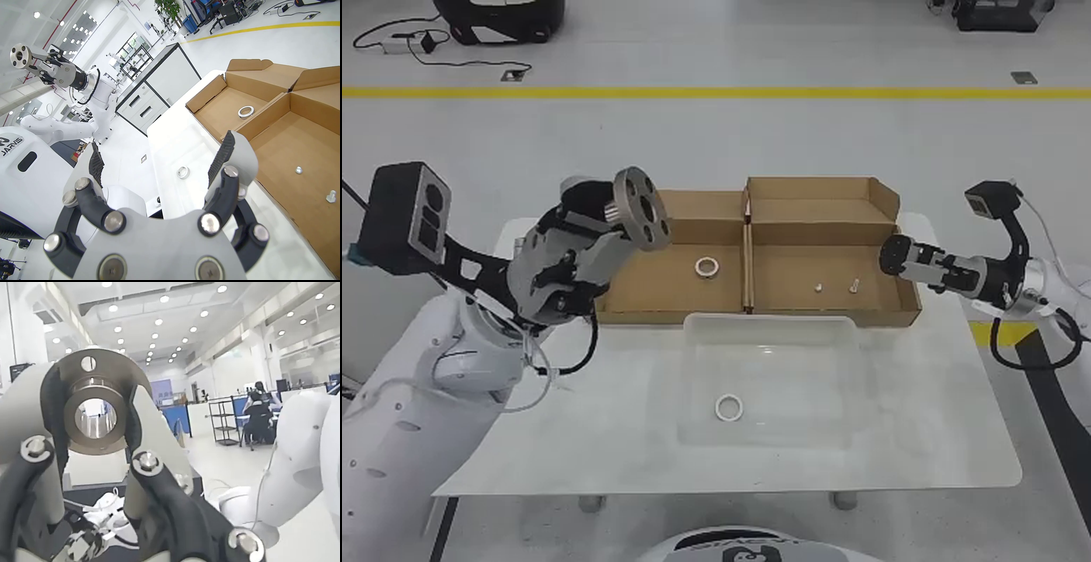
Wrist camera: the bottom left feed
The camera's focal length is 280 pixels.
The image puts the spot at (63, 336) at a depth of 24 feet.
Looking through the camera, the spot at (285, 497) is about 2 feet away.
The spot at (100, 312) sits 24 feet from the camera.
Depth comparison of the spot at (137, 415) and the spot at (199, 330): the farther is the spot at (199, 330).
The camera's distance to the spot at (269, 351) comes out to 28 feet.
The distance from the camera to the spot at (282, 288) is 26 feet.
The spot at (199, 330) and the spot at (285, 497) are 28 feet apart.
